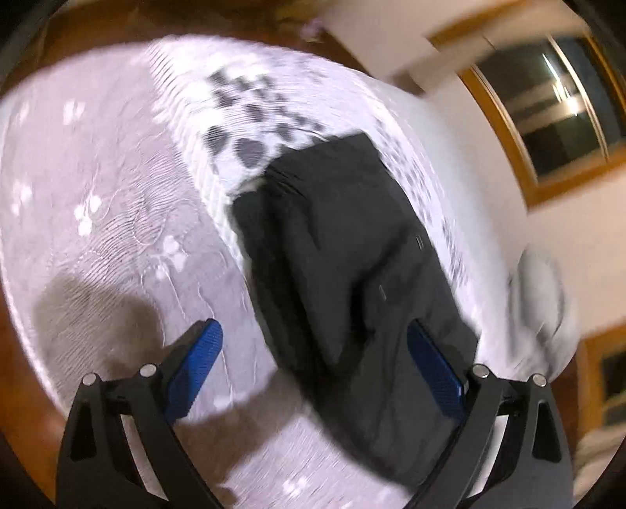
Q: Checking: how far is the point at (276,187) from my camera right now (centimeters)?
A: Looking through the camera, the point at (276,187) is about 15.1 cm away.
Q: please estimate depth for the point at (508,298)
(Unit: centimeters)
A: The camera sees the point at (508,298) at a depth of 107.6 cm.
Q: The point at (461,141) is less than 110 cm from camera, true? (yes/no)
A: No
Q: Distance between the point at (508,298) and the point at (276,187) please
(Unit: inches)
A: Going straight from the point at (508,298) to the point at (276,187) covers 59.8 in.
